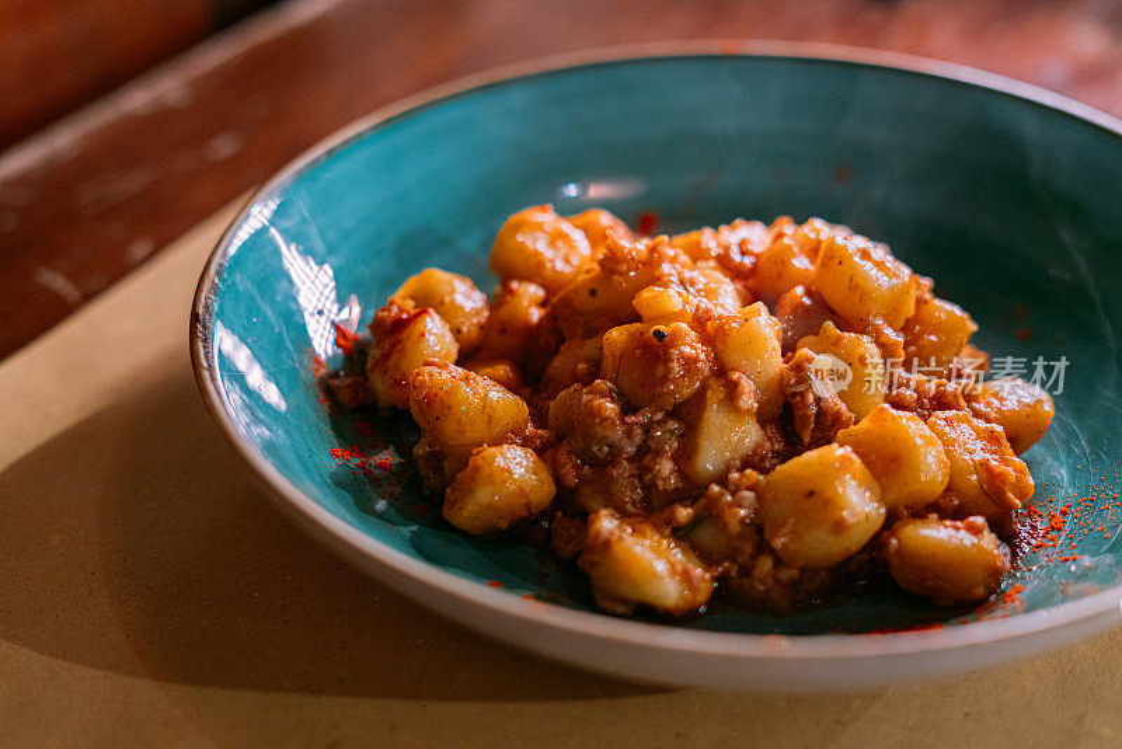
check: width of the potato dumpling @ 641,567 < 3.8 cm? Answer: Yes
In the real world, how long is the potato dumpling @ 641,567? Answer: 2.7 cm
